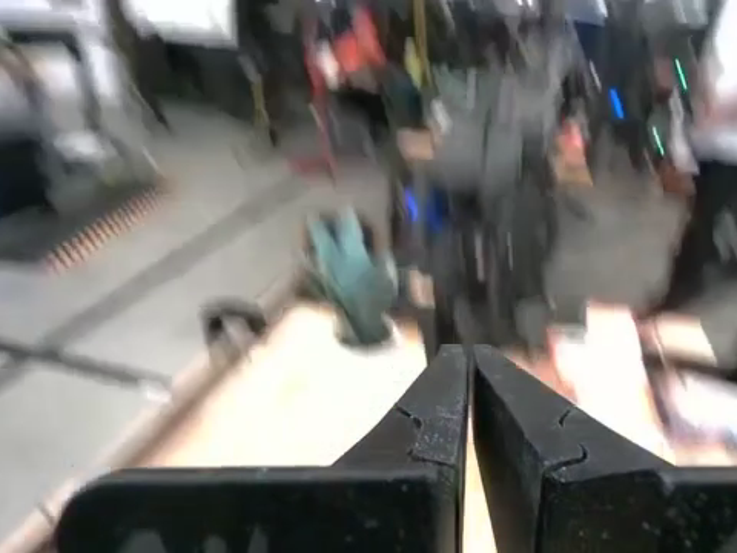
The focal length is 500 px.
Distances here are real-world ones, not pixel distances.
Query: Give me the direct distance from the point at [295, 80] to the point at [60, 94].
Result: 1.78 meters
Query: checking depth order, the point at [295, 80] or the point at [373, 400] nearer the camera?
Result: The point at [373, 400]
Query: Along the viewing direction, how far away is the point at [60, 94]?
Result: 3.87 meters
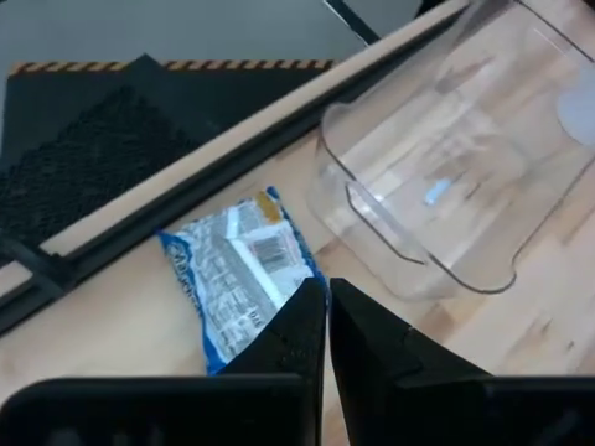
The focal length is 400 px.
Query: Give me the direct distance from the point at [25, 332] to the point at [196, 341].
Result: 0.13 meters
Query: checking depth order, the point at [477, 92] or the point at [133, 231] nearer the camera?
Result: The point at [133, 231]
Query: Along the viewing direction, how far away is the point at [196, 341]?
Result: 0.31 meters
